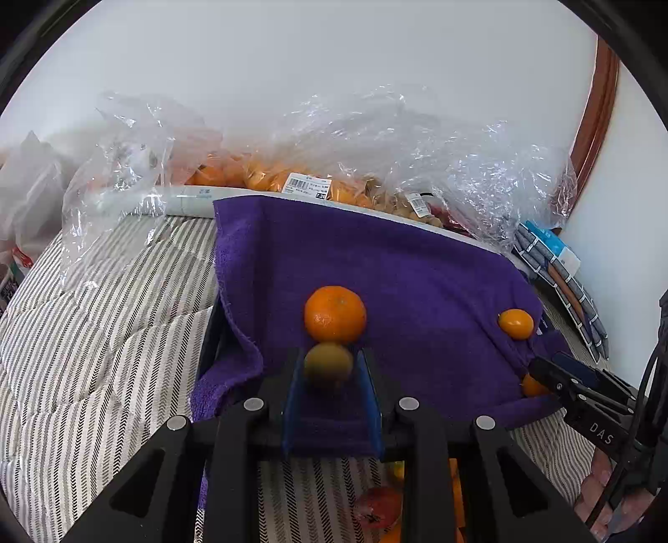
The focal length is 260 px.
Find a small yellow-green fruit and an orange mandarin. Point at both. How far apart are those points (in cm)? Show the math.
Small yellow-green fruit: pixel (327, 363), depth ≈ 12.6 cm
Orange mandarin: pixel (335, 314), depth ≈ 15.2 cm
Offset across the image ≈ 2.3 cm
Depth offset = 15.2 - 12.6 = 2.6 cm
Distance = √(offset across the image² + depth offset²) = √(2.3² + 2.6²) = 3.5 cm
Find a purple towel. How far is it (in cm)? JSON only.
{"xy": [417, 284], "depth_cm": 23.9}
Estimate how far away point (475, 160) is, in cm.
30.9
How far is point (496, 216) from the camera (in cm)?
31.4
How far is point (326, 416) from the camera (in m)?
0.130
